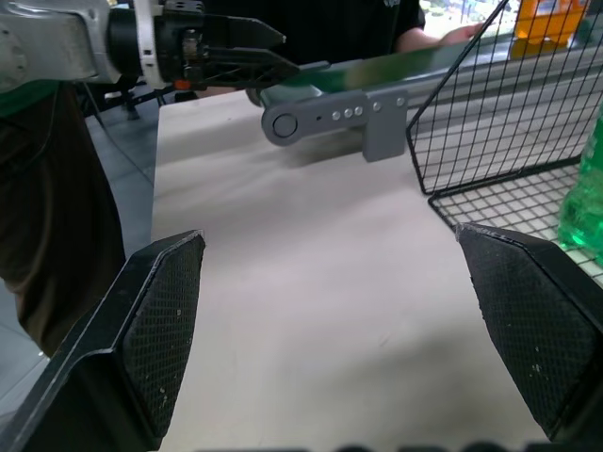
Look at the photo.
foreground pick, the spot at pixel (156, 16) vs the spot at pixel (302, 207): the spot at pixel (156, 16)
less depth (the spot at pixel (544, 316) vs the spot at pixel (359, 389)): the spot at pixel (544, 316)
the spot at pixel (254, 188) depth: 14.1 in
